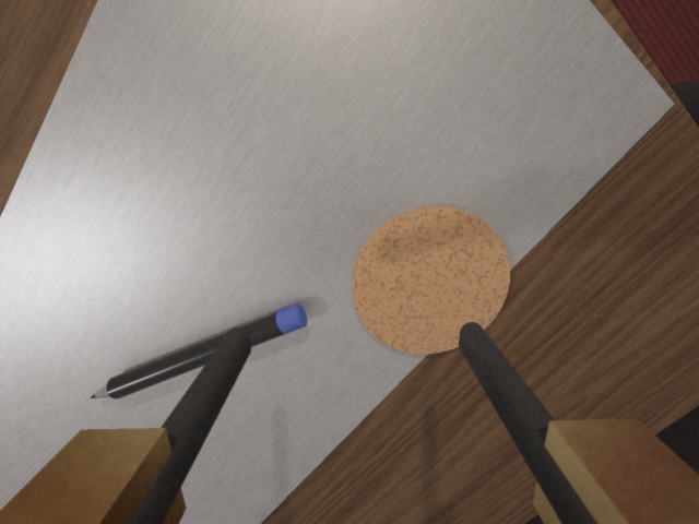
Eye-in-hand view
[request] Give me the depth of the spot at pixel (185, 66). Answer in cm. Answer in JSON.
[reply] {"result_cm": 14.8}
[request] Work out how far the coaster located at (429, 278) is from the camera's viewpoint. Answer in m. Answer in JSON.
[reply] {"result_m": 0.182}
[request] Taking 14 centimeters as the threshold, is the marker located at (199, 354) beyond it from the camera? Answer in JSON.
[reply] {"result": true}
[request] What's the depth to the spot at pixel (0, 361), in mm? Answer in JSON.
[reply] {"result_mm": 196}
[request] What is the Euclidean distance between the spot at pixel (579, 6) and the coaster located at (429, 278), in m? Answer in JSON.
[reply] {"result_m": 0.145}
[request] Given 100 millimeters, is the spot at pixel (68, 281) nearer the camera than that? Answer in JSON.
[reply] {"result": false}
